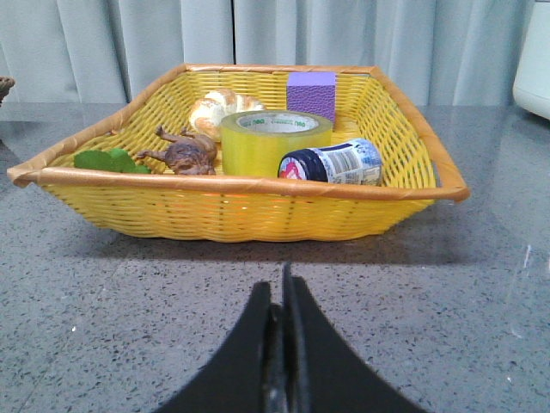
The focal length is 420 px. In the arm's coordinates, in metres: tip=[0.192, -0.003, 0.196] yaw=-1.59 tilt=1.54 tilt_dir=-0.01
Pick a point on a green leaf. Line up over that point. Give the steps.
Green leaf: pixel (107, 161)
Going straight down, the gripper lands: below the image
Offset right in the image ≈ -0.120 m
Offset up in the image ≈ 0.187 m
Image right, in the arm's axes = (cos(yaw), sin(yaw)) = (cos(-1.59), sin(-1.59)) = (-0.019, -1.000)
Image up, in the arm's axes = (-sin(yaw), cos(yaw)) = (1.000, -0.019)
Move = offset right * image right + offset up * image up = -0.120 * (-0.019, -1.000) + 0.187 * (1.000, -0.019) = (0.189, 0.116) m
Target = tip + move = (0.192, -0.003) + (0.189, 0.116) = (0.381, 0.113) m
Distance to move = sqrt(0.189^2 + 0.116^2) = 0.222 m
Lined up to begin with (within 0.02 m)? 0.222 >= 0.02, so no
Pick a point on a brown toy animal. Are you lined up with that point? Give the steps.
Brown toy animal: pixel (185, 153)
Going straight down, the gripper lands: below the image
Offset right in the image ≈ -0.087 m
Offset up in the image ≈ 0.280 m
Image right, in the arm's axes = (cos(yaw), sin(yaw)) = (cos(-1.59), sin(-1.59)) = (-0.019, -1.000)
Image up, in the arm's axes = (-sin(yaw), cos(yaw)) = (1.000, -0.019)
Move = offset right * image right + offset up * image up = -0.087 * (-0.019, -1.000) + 0.280 * (1.000, -0.019) = (0.282, 0.082) m
Target = tip + move = (0.192, -0.003) + (0.282, 0.082) = (0.474, 0.079) m
Distance to move = sqrt(0.282^2 + 0.082^2) = 0.294 m
Lined up (within 0.02 m)? 0.294 >= 0.02, so no
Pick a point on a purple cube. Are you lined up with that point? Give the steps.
Purple cube: pixel (309, 91)
Going straight down, the gripper lands: below the image
Offset right in the image ≈ 0.038 m
Offset up in the image ≈ 0.426 m
Image right, in the arm's axes = (cos(yaw), sin(yaw)) = (cos(-1.59), sin(-1.59)) = (-0.019, -1.000)
Image up, in the arm's axes = (-sin(yaw), cos(yaw)) = (1.000, -0.019)
Move = offset right * image right + offset up * image up = 0.038 * (-0.019, -1.000) + 0.426 * (1.000, -0.019) = (0.425, -0.046) m
Target = tip + move = (0.192, -0.003) + (0.425, -0.046) = (0.617, -0.049) m
Distance to move = sqrt(0.425^2 + (-0.046)^2) = 0.427 m
Lined up (within 0.02 m)? 0.427 >= 0.02, so no
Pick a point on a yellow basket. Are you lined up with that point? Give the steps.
Yellow basket: pixel (241, 211)
Going straight down, the gripper lands: below the image
Offset right in the image ≈ -0.026 m
Offset up in the image ≈ 0.156 m
Image right, in the arm's axes = (cos(yaw), sin(yaw)) = (cos(-1.59), sin(-1.59)) = (-0.019, -1.000)
Image up, in the arm's axes = (-sin(yaw), cos(yaw)) = (1.000, -0.019)
Move = offset right * image right + offset up * image up = -0.026 * (-0.019, -1.000) + 0.156 * (1.000, -0.019) = (0.156, 0.023) m
Target = tip + move = (0.192, -0.003) + (0.156, 0.023) = (0.348, 0.020) m
Distance to move = sqrt(0.156^2 + 0.023^2) = 0.158 m
Lined up (within 0.02 m)? 0.158 >= 0.02, so no
